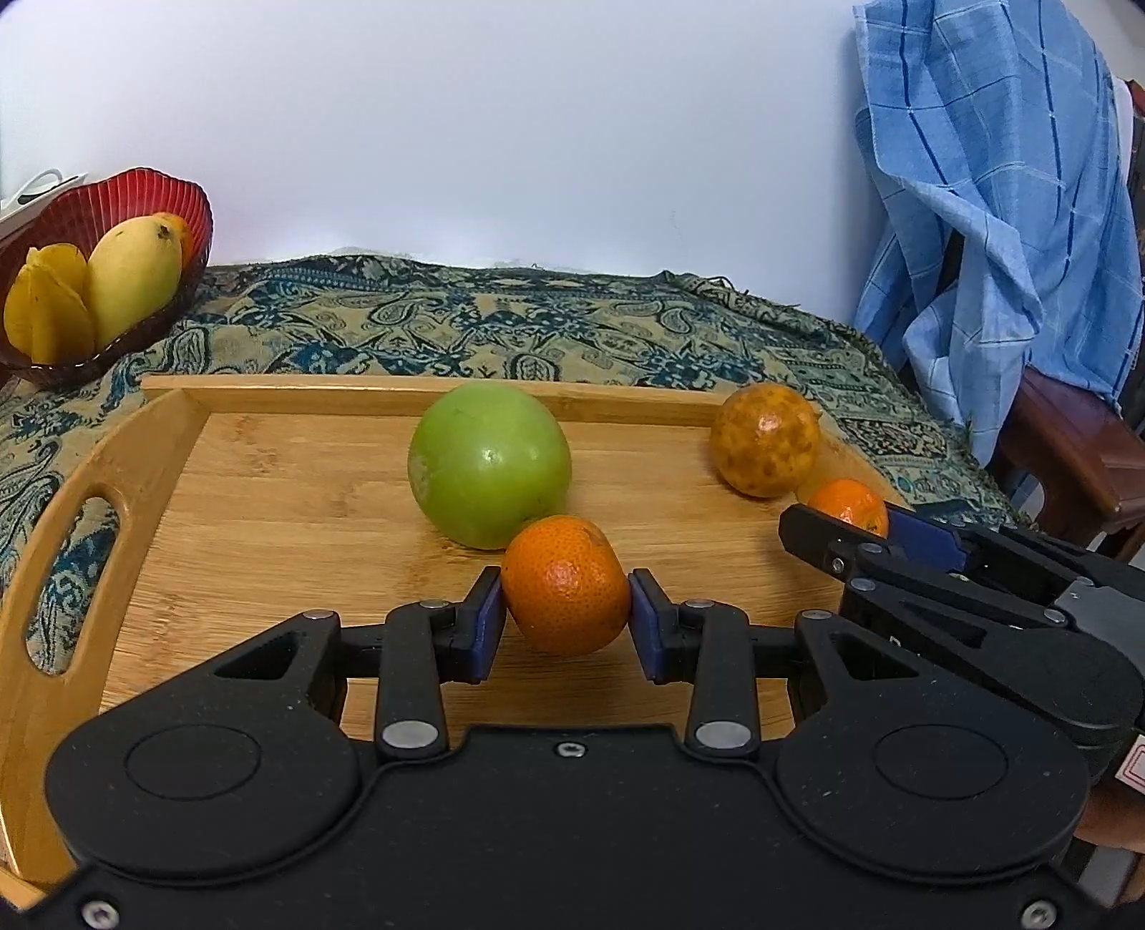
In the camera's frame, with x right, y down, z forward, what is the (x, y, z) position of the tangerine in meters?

(-0.001, 0.034, 0.131)

